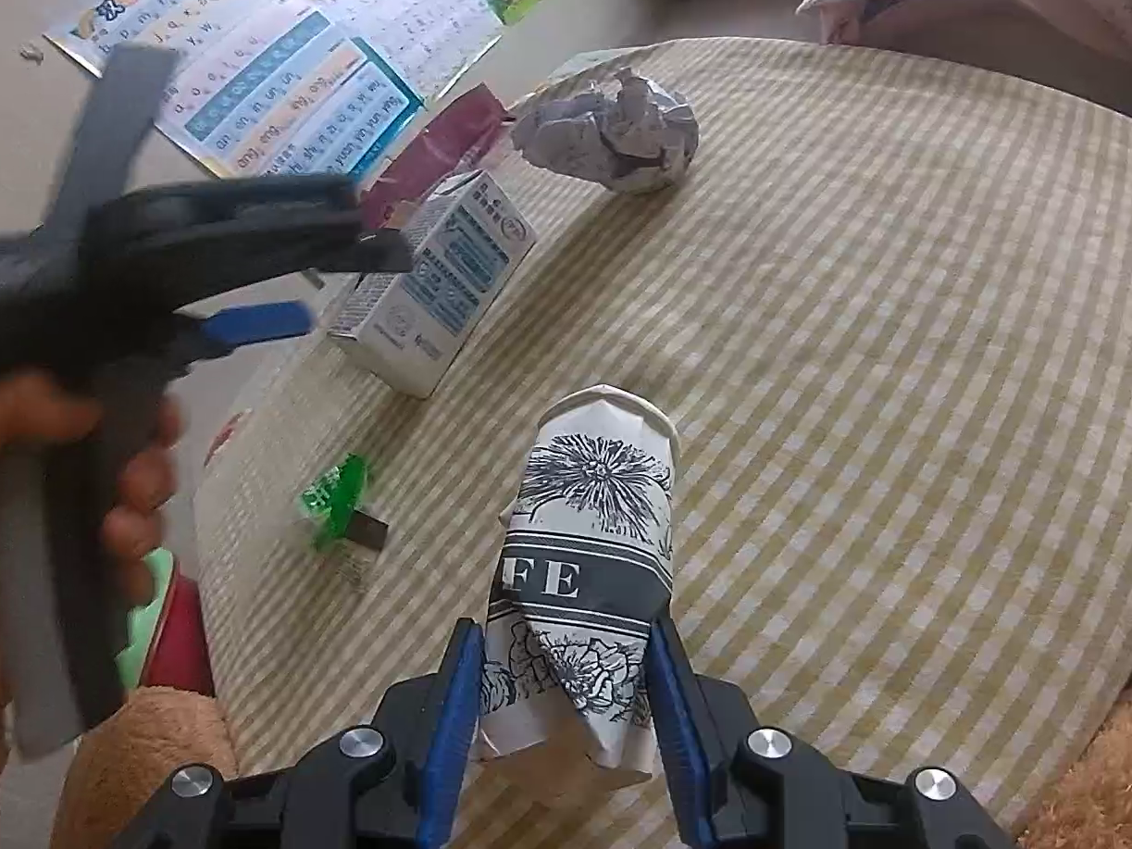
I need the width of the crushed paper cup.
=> roughly 38 millimetres
